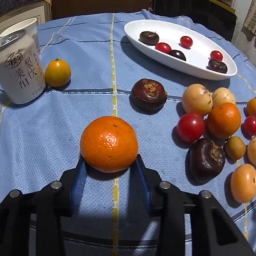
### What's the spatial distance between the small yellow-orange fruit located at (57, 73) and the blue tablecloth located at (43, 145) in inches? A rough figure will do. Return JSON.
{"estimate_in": 4}

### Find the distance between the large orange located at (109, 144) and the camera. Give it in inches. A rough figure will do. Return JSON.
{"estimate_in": 4}

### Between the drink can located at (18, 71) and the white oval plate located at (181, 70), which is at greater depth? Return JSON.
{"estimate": "white oval plate"}

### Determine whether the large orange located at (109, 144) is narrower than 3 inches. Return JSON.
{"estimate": true}

